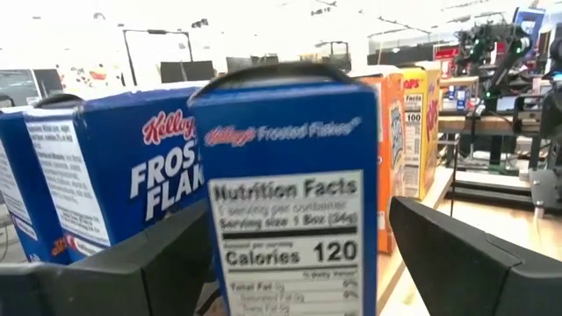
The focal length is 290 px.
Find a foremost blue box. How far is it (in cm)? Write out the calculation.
Location: (287, 128)
Edges: (208, 190), (376, 190)
Apparent size = 376 - 208 = 168 px
True size ≈ 3.7 cm
Distance from the camera = focal length × true size / apparent size = 290 × 3.7 / 168 = 6.4 cm
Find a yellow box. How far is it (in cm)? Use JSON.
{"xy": [422, 74], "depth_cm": 24.1}
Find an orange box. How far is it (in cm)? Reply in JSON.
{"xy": [385, 77], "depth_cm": 16.7}
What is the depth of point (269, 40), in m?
4.564
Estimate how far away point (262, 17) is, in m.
4.419
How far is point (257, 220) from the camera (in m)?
0.065
